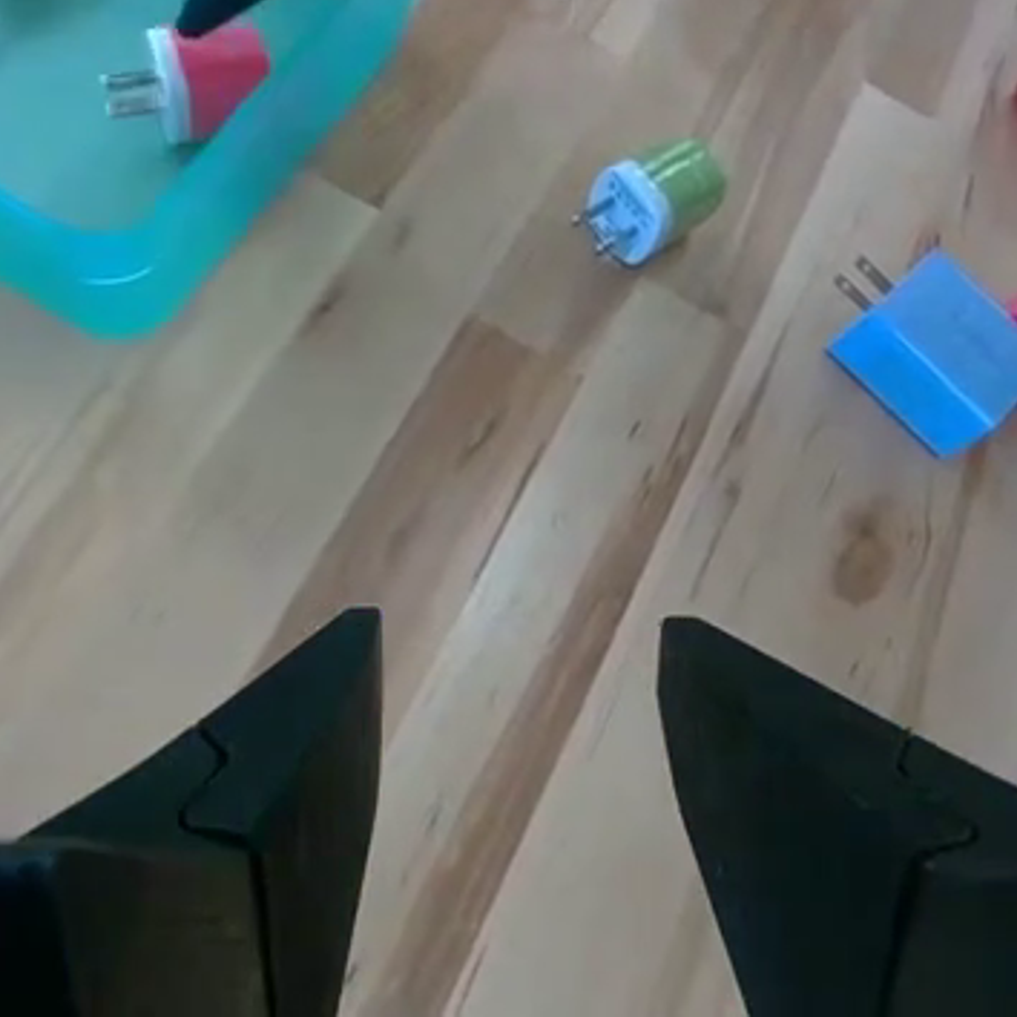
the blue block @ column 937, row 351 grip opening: 54 millimetres
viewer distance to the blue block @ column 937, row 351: 304 millimetres
